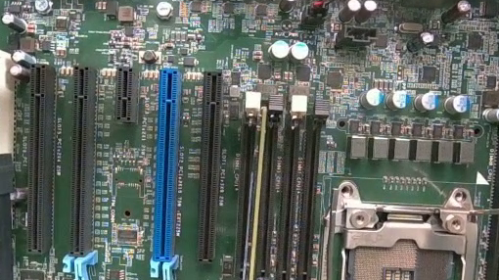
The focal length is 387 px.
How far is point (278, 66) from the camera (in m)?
0.186
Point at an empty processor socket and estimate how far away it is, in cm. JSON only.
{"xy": [400, 275], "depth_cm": 18.9}
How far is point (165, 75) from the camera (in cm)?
17.8
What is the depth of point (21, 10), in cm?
18.5
